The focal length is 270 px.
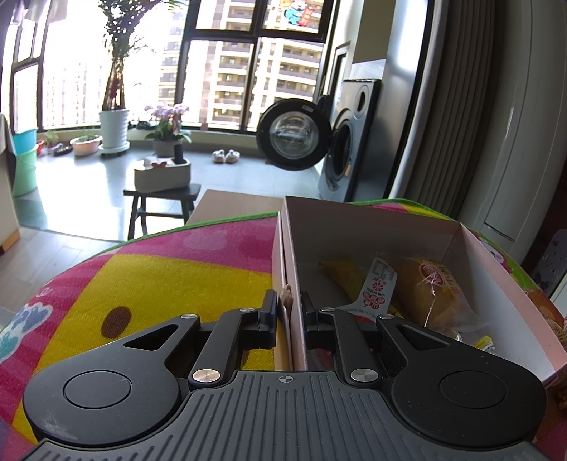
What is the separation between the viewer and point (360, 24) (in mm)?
1391

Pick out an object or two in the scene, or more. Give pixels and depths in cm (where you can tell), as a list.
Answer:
- white-and-red sachet (377, 294): 19.1 cm
- washing machine (349, 140): 143.1 cm
- wrapped bread roll (431, 294): 18.8 cm
- dark stool (159, 205)
- yellow packet (345, 280): 22.5 cm
- open cardboard box (356, 233): 24.0 cm

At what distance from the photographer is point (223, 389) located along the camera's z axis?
5.3 cm

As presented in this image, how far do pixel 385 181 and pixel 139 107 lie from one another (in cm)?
247.3

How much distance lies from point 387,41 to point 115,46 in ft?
7.568

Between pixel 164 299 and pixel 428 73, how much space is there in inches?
37.13

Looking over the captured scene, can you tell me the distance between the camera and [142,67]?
2027 millimetres

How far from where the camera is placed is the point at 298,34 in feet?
6.477

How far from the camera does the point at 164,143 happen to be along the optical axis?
2.033 metres

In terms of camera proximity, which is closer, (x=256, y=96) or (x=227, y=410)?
(x=227, y=410)

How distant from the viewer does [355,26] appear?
148.1cm

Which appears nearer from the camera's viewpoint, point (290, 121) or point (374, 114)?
point (374, 114)

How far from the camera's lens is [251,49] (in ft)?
6.925

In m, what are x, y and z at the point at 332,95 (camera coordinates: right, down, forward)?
(0.412, -1.143, 2.032)

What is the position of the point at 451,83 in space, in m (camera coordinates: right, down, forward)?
(0.570, -0.503, 0.677)

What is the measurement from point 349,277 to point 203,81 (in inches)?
104.92

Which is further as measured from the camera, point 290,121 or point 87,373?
point 290,121

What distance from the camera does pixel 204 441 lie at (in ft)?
0.122
